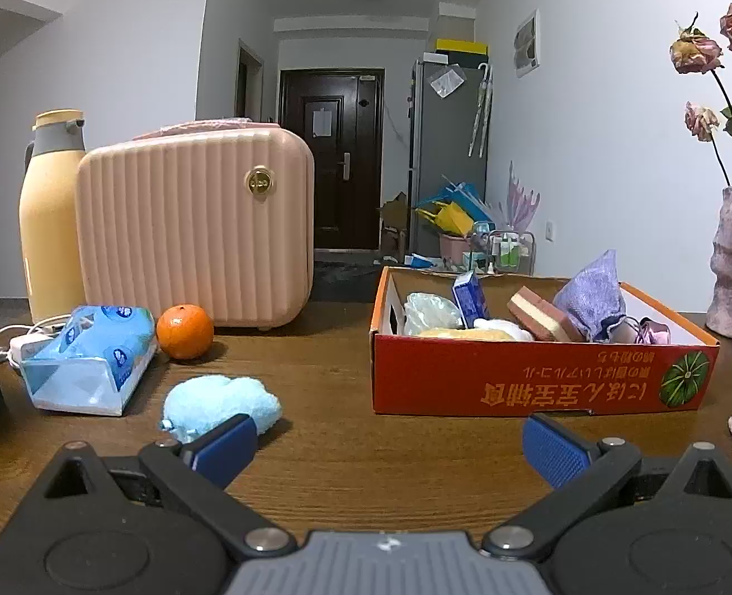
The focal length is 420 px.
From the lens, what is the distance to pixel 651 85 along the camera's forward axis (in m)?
0.926

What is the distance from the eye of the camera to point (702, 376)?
289 millimetres

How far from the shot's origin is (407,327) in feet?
1.417

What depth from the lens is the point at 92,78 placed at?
7.186 feet

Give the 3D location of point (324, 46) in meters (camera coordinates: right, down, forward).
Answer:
(-0.509, -2.838, 4.102)

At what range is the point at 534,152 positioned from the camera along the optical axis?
194.5 centimetres

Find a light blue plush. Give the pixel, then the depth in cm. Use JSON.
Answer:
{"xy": [220, 402], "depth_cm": 27.2}

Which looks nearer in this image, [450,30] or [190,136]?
[190,136]

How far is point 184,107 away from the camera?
7.595 ft

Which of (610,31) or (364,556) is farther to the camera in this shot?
(610,31)

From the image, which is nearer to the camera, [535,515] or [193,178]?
[535,515]

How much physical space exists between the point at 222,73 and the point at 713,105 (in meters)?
3.022

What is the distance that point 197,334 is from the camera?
1.320 ft

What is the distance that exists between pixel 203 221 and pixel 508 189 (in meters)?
2.303

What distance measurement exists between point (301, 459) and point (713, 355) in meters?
0.367

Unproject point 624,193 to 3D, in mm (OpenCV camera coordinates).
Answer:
(849, -356, 1163)

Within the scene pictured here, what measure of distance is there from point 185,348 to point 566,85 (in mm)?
1819

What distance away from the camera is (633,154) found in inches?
42.63
